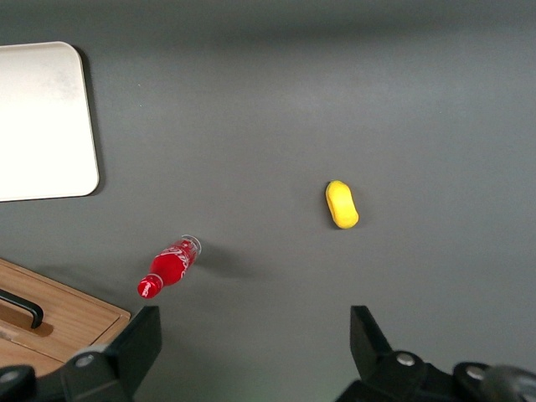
Prompt: Would a gripper moving from the coke bottle at pixel <169, 266> to the lemon need to go leftward in the frame?
Response: No.

Prompt: To increase the gap between the lemon and the coke bottle at pixel <169, 266> by moving only the lemon, do I sweep it right or left in the image?
Response: Right.

